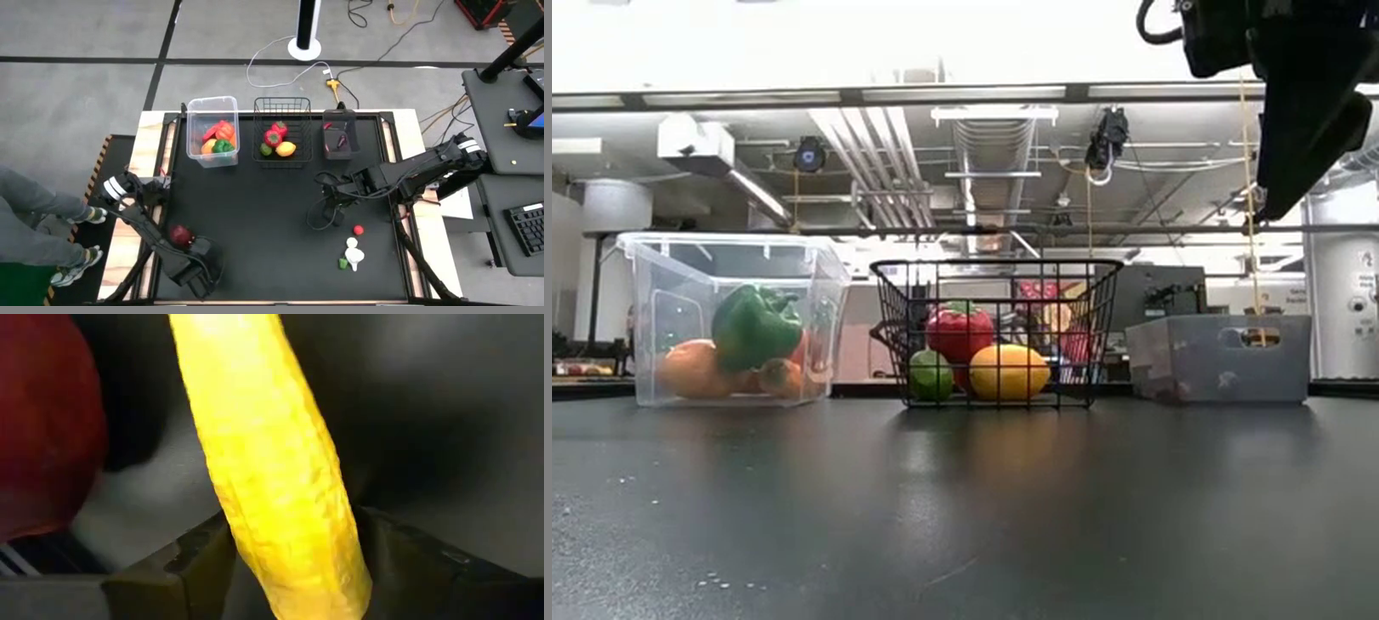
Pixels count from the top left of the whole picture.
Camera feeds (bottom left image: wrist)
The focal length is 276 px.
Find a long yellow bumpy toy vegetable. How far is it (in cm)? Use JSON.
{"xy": [272, 475], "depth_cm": 7.0}
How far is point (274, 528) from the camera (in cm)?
7.5
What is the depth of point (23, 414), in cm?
6.8
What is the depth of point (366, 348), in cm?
8.2
